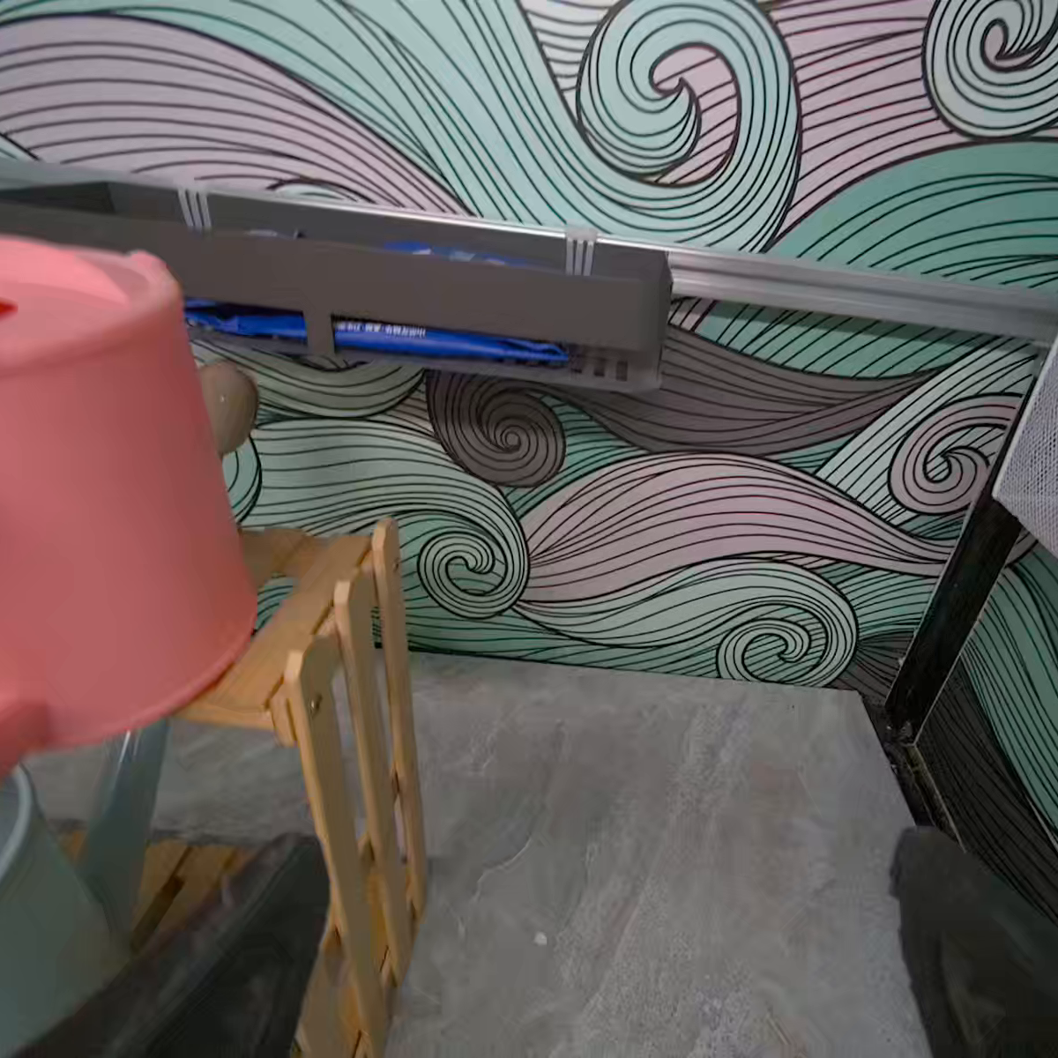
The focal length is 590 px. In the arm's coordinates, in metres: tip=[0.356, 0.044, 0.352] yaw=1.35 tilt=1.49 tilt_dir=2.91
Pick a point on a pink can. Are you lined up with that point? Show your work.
Pink can: at (12, 514)
Spot straight below the gripper: below the picture
Error right in the picture ≈ -0.140 m
Error up in the picture ≈ 0.066 m
Picture right, in the arm's axes = (cos(yaw), sin(yaw)) = (cos(1.35), sin(1.35)) = (0.219, 0.976)
Picture up, in the arm's axes = (-sin(yaw), cos(yaw)) = (-0.976, 0.219)
Move = error right × picture right + error up × picture up = -0.140 × (0.219, 0.976) + 0.066 × (-0.976, 0.219) = (-0.095, -0.122) m
Goal = tip + move = (0.356, 0.044) + (-0.095, -0.122) = (0.261, -0.078) m
Length of the move = √((-0.095)² + (-0.122)²) = 0.155 m
Lined up (within 0.02 m)? 0.155 ≥ 0.02, so no
